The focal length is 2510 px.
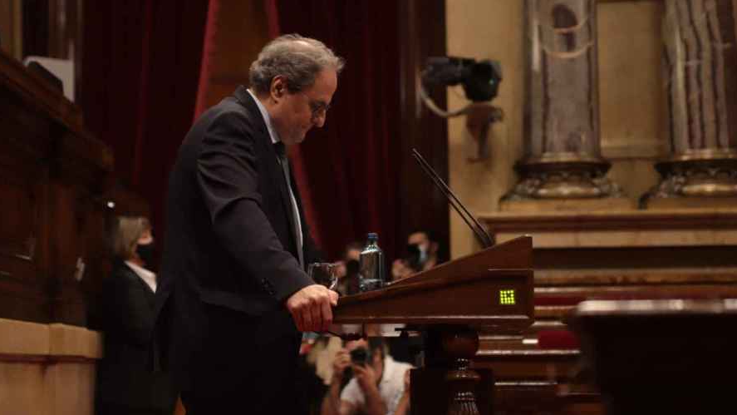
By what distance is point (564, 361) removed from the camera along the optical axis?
1077 cm

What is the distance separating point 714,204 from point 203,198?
880 cm

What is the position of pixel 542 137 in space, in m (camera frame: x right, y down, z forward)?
(1.04, -0.42, 15.00)

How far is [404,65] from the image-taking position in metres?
16.7

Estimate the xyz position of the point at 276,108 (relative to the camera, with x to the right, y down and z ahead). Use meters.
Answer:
(-0.25, -0.26, 6.71)

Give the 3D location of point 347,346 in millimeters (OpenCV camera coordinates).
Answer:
(-99, 664, 12035)

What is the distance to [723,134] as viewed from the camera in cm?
1482

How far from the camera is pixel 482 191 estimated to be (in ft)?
51.1

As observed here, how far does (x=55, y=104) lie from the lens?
1106 centimetres

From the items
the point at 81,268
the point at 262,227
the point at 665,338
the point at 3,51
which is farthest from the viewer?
the point at 81,268

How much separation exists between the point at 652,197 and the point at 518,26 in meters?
1.51

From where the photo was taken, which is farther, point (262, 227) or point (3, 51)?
point (3, 51)

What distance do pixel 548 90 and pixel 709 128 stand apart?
972 mm

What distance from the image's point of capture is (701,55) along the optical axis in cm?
1484

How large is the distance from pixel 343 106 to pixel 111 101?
1.58 meters

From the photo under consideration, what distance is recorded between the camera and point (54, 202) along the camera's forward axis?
11171mm

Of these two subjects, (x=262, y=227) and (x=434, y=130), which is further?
(x=434, y=130)

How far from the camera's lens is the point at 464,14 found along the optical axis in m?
15.9

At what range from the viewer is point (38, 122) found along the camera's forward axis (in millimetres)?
10467

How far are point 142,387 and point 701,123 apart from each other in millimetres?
4327

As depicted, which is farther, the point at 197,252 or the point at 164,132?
the point at 164,132

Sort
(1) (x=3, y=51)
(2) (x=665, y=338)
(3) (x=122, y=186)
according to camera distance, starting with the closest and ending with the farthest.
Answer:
(2) (x=665, y=338), (1) (x=3, y=51), (3) (x=122, y=186)

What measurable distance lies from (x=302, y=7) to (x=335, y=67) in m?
9.89
